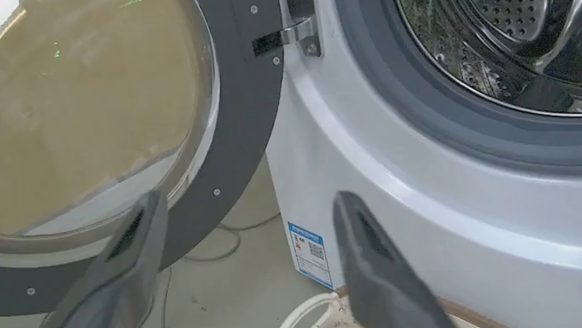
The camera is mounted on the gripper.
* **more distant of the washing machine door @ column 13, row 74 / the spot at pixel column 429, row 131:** The spot at pixel column 429, row 131.
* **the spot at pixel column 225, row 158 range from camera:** 43.9cm.
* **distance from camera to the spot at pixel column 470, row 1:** 72.3cm.
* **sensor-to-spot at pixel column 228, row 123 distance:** 42.7cm.
